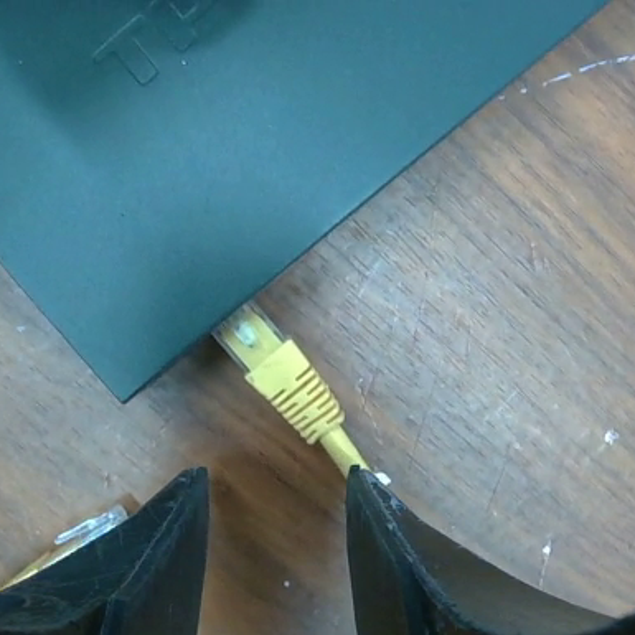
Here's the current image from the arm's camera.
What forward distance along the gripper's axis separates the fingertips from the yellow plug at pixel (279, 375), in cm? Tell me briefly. 1.5 cm.
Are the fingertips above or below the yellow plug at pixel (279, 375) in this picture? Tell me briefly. In the picture, the fingertips are below the yellow plug at pixel (279, 375).
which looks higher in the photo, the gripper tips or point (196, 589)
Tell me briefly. In the photo, the gripper tips appear higher than point (196, 589).
